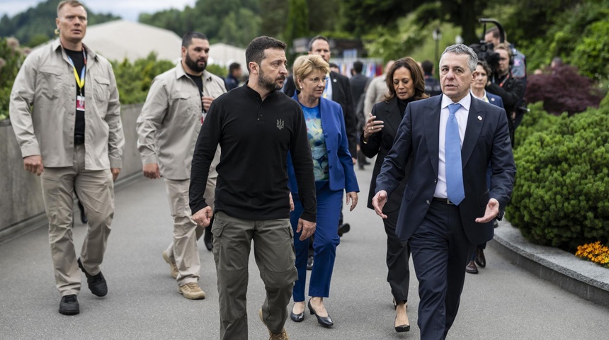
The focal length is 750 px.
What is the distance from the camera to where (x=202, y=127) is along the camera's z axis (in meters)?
4.55

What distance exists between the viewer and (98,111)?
6109 mm

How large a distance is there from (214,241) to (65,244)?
6.12 ft

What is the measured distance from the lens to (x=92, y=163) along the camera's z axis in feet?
19.7

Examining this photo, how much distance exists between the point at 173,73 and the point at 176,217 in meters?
1.28

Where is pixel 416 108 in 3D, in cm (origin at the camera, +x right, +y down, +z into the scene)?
(68, -38, 459)

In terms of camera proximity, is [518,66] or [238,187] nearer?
[238,187]

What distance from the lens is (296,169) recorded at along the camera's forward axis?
4832 millimetres

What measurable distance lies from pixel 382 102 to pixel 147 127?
2.04 m

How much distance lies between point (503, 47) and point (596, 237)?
2591 millimetres

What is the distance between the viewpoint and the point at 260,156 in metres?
4.52

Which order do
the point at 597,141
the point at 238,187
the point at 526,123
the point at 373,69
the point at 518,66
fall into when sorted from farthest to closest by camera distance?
the point at 373,69
the point at 526,123
the point at 518,66
the point at 597,141
the point at 238,187

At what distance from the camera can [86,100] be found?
19.8ft

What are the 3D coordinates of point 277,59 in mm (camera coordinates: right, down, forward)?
(-164, -666, 4531)

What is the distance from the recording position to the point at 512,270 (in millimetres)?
7352

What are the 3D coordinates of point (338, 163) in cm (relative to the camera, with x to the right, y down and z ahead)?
(25, -5, 566)

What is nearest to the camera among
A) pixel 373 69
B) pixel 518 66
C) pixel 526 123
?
pixel 518 66

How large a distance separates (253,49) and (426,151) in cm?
121

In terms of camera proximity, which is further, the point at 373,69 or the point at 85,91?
the point at 373,69

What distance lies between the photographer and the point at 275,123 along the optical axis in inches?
179

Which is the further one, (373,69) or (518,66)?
(373,69)

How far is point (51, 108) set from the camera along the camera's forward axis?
591 centimetres

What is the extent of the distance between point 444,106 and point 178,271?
332cm
